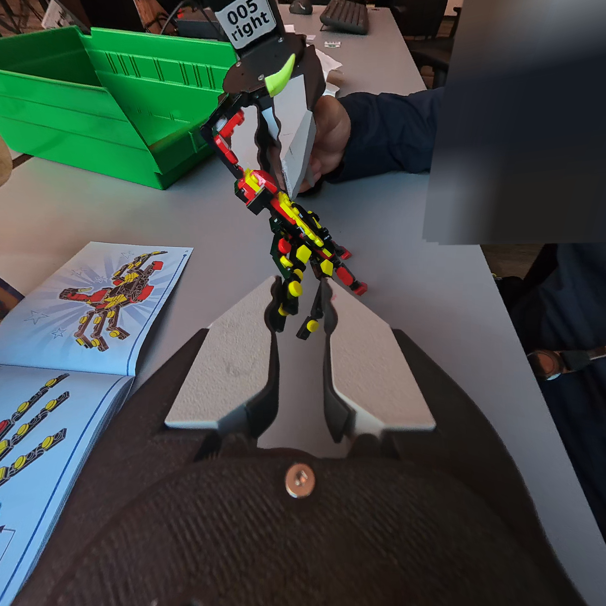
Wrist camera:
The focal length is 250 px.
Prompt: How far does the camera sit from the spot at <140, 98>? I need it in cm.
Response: 43.0 centimeters

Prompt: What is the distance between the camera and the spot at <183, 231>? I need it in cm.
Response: 26.9 centimeters

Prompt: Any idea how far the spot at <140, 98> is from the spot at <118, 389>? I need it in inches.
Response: 20.0 inches

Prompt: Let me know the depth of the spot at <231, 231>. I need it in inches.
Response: 10.6 inches

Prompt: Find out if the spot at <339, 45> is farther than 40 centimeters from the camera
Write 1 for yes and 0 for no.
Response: 1

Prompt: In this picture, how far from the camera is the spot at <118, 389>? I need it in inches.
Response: 6.4 inches

